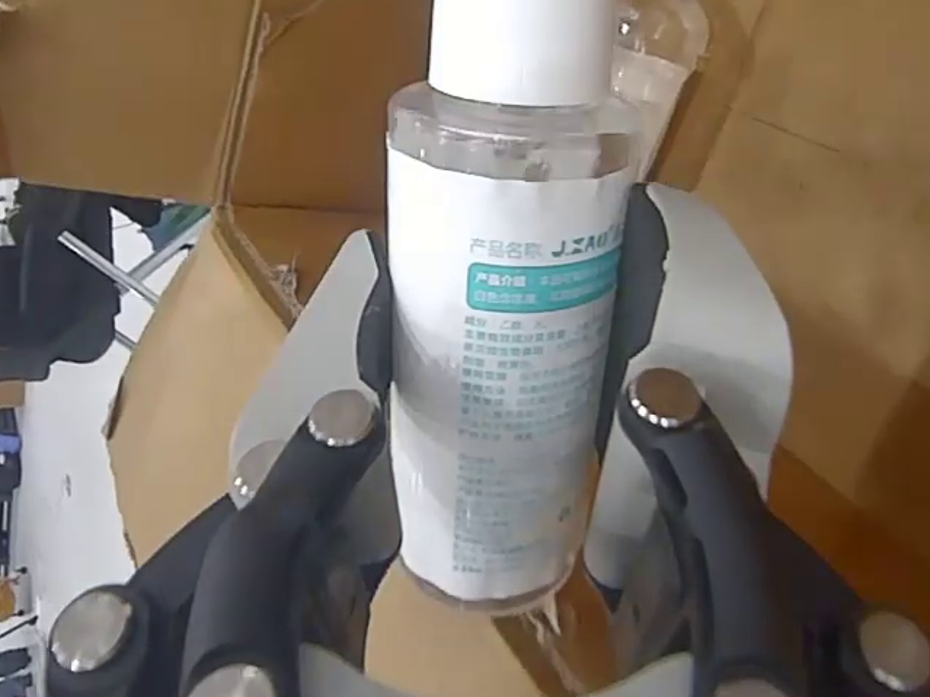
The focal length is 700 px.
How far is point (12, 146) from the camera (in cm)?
26.2
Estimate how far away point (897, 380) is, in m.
0.236
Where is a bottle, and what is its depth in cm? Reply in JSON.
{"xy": [514, 154], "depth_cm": 9.9}
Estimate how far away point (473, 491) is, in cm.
11.6
